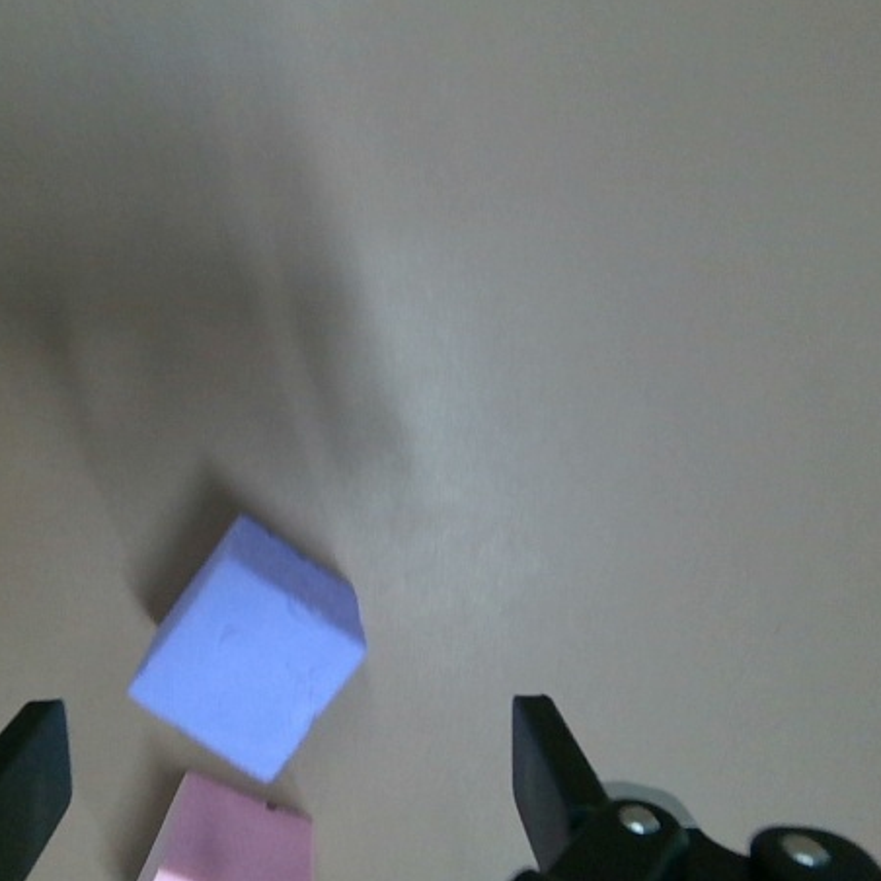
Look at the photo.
Laterally, the loose pink block near (x=232, y=848) lies away from the gripper tips by 0.03 metres to the left.
Looking through the camera, the loose pink block near (x=232, y=848) is about 0.28 metres away.
The gripper, to aim squarely at the loose pink block near (x=232, y=848), must move in the image down.
